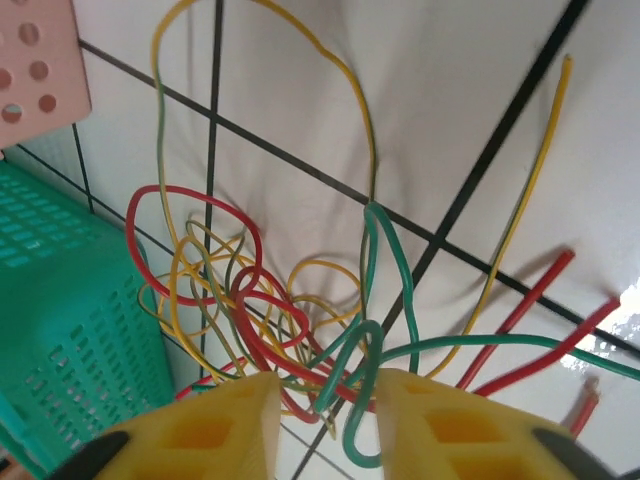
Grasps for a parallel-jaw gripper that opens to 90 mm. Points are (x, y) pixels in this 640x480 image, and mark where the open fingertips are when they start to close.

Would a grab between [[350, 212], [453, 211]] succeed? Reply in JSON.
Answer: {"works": false, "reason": "slips"}

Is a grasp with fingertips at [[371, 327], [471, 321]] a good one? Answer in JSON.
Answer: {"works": false, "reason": "blocked"}

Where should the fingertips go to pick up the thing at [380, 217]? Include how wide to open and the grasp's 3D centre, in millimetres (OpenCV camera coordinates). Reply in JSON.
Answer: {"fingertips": [[346, 262], [484, 271]], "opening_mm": 53, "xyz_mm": [32, 8, 143]}

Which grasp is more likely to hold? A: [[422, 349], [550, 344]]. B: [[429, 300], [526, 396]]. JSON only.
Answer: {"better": "B", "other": "slips"}

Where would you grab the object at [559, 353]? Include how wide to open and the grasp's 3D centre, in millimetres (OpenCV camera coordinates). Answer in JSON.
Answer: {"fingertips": [[435, 299], [529, 394]], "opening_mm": 49, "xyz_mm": [59, 37, 142]}

